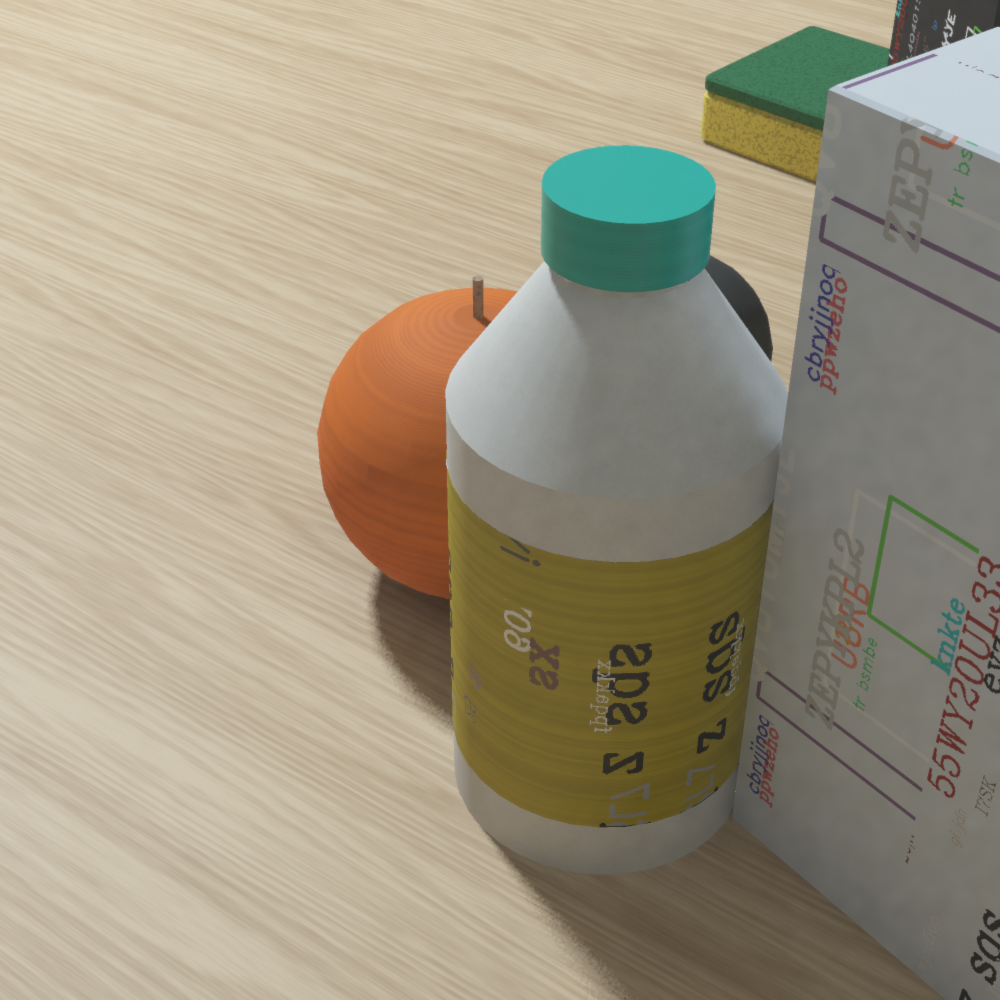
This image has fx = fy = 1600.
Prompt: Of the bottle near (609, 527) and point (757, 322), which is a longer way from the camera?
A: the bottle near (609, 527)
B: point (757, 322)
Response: B

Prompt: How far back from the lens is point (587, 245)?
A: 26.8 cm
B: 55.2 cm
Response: A

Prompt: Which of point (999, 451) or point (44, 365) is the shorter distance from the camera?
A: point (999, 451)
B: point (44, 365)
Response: A

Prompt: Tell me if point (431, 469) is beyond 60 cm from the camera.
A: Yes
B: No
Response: B

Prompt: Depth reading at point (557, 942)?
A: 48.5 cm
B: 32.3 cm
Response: B

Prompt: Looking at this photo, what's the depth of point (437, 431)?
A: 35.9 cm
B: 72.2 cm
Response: A

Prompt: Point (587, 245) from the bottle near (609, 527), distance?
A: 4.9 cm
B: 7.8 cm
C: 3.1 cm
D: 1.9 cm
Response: A

